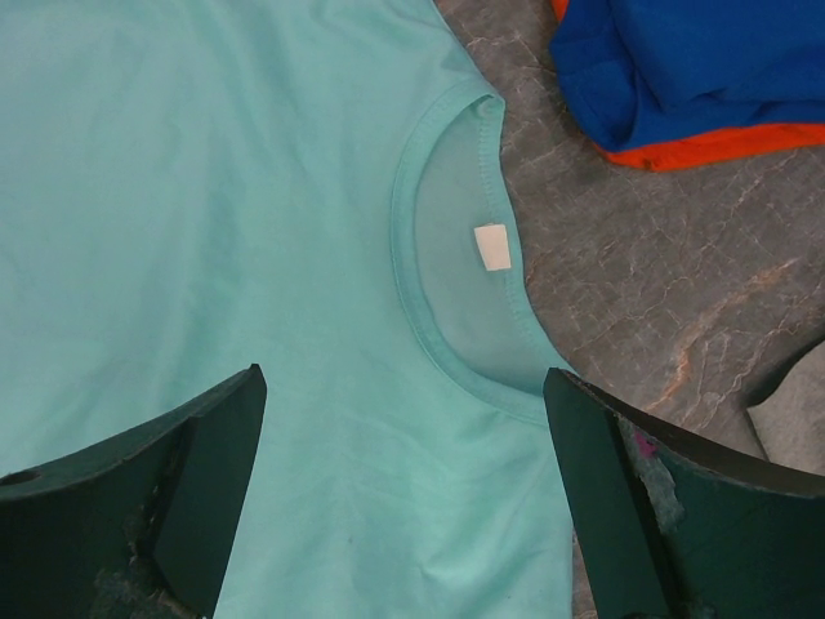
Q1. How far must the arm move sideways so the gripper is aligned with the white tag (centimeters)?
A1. Right 4.9 centimetres.

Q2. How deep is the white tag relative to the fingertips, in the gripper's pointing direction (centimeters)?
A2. 13.5 centimetres.

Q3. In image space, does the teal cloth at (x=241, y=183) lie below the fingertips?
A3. No.

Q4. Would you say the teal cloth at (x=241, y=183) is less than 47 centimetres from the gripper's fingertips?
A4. Yes.

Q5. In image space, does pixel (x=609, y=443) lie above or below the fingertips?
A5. Below.

